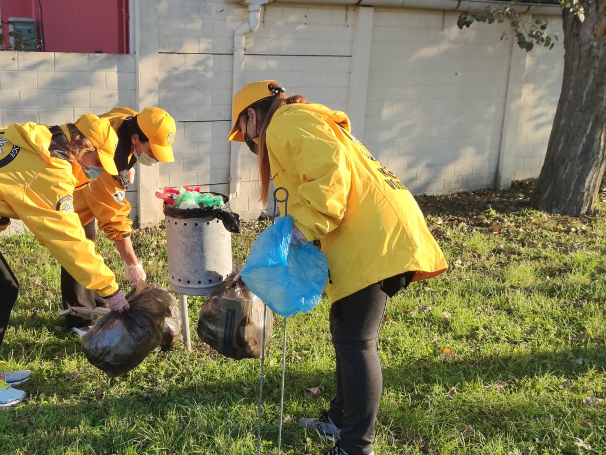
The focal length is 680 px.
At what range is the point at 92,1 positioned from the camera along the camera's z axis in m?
8.96

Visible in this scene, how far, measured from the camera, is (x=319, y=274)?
2.73m

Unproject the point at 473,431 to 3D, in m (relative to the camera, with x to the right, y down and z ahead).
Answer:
(0.85, 1.02, 3.53)

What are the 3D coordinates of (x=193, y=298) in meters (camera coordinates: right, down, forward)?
(-0.83, 0.54, 5.10)

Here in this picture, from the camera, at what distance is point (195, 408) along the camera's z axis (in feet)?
11.4

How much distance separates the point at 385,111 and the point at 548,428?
5.51m

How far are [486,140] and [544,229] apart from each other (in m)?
2.36

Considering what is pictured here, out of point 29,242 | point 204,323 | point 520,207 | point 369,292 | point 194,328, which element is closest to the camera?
point 369,292

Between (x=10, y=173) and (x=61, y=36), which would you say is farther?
(x=61, y=36)

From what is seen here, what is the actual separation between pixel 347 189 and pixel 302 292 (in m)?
0.44

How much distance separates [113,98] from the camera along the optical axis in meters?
6.49

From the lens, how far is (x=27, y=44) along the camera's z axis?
22.8ft

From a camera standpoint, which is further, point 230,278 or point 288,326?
point 288,326

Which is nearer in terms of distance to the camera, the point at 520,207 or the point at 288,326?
the point at 288,326

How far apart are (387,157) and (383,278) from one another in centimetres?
610

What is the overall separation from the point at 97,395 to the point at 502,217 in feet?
18.9

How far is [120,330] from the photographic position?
352 cm

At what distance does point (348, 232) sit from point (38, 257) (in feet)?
12.5

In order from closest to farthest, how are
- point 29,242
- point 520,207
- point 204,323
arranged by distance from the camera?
point 204,323 < point 29,242 < point 520,207

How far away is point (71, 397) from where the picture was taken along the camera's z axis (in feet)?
11.6

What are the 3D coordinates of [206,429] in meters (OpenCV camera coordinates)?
(-0.48, 1.00, 3.31)

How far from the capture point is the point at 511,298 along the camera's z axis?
17.8ft

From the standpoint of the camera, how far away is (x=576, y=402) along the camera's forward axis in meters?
3.90
